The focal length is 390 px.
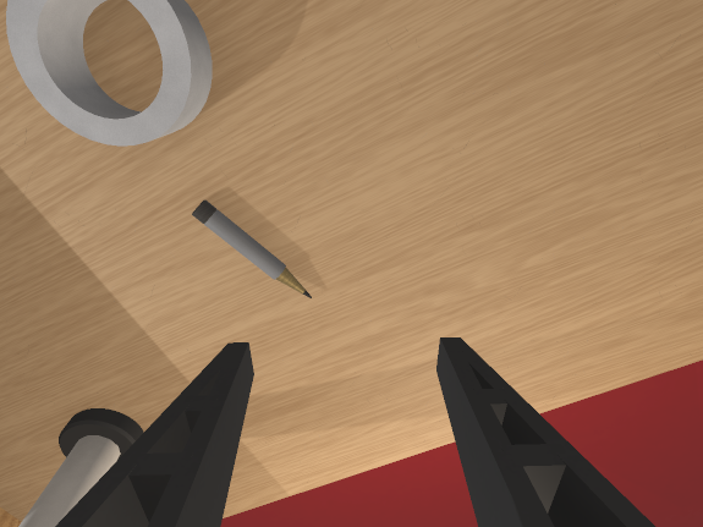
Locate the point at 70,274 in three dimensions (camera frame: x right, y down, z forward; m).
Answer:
(-0.268, 0.010, 0.361)

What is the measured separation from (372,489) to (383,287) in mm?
1985

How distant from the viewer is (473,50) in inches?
11.45

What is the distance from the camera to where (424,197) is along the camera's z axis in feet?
1.117

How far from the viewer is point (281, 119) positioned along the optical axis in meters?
0.307

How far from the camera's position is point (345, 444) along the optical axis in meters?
0.478

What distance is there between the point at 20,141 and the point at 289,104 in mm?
221

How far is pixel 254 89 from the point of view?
11.67 inches

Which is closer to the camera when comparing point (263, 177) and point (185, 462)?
point (185, 462)

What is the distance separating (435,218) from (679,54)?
21.5 cm

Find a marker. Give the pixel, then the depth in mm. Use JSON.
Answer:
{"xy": [246, 245], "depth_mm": 336}

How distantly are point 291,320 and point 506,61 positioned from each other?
0.966ft

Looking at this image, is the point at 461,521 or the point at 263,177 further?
the point at 461,521

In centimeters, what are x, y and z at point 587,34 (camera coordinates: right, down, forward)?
(17.4, -17.0, 28.9)

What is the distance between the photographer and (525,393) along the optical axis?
0.449 m

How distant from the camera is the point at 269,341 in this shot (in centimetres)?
40.4

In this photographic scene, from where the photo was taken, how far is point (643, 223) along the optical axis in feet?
1.179
